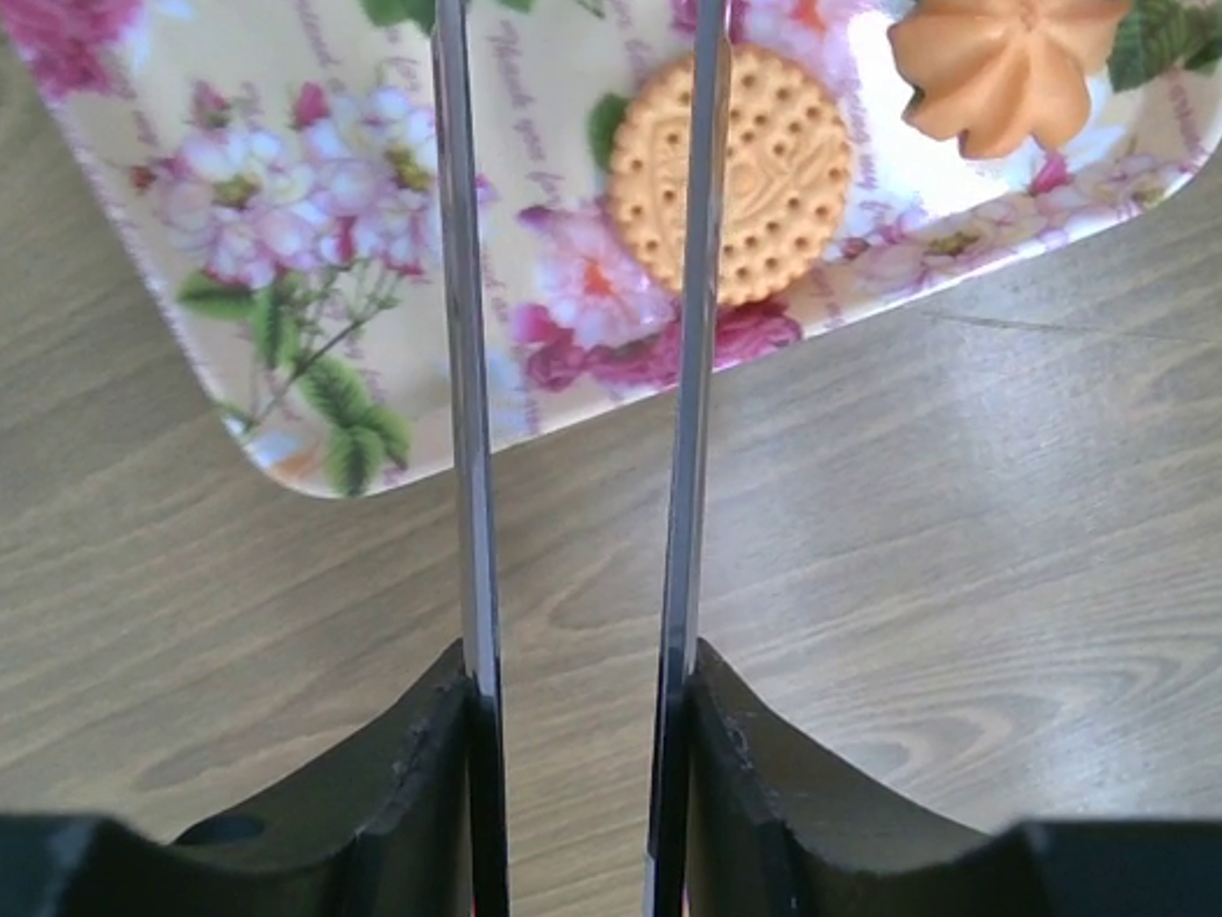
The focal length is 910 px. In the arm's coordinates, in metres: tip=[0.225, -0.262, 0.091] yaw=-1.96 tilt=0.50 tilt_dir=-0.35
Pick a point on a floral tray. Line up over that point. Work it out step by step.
Floral tray: pixel (250, 126)
Going straight down, the gripper lands at: (591, 501)
Offset right in the image ≈ -0.070 m
Offset up in the image ≈ 0.085 m
Image right, in the arm's axes = (cos(yaw), sin(yaw)) = (cos(-1.96), sin(-1.96)) = (-0.379, -0.925)
Image up, in the arm's axes = (-sin(yaw), cos(yaw)) = (0.925, -0.379)
Move = offset right * image right + offset up * image up = -0.070 * (-0.379, -0.925) + 0.085 * (0.925, -0.379) = (0.105, 0.033) m
Goal = tip + move = (0.225, -0.262) + (0.105, 0.033) = (0.330, -0.229) m
Length of the move = sqrt(0.105^2 + 0.033^2) = 0.110 m
Lined up already (within 0.02 m)? 0.110 >= 0.02, so no
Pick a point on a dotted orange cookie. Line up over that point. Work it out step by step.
Dotted orange cookie: pixel (787, 154)
Going straight down, the gripper lands at: (591, 501)
Offset right in the image ≈ 0.039 m
Offset up in the image ≈ 0.078 m
Image right, in the arm's axes = (cos(yaw), sin(yaw)) = (cos(-1.96), sin(-1.96)) = (-0.379, -0.925)
Image up, in the arm's axes = (-sin(yaw), cos(yaw)) = (0.925, -0.379)
Move = offset right * image right + offset up * image up = 0.039 * (-0.379, -0.925) + 0.078 * (0.925, -0.379) = (0.057, -0.066) m
Goal = tip + move = (0.225, -0.262) + (0.057, -0.066) = (0.282, -0.328) m
Length of the move = sqrt(0.057^2 + (-0.066)^2) = 0.087 m
Lined up already (within 0.02 m)? 0.087 >= 0.02, so no
